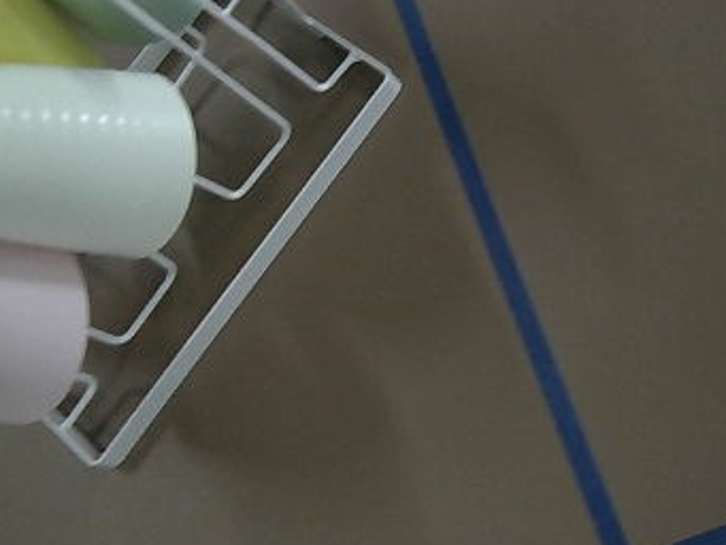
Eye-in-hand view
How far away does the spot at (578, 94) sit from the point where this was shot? In camera coordinates, the spot at (578, 94) has a depth of 42.2 centimetres.
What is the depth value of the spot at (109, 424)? The depth at the spot at (109, 424) is 47.7 centimetres.
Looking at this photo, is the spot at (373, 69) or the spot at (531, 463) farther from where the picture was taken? Depth comparison of the spot at (373, 69) and the spot at (531, 463): the farther is the spot at (373, 69).
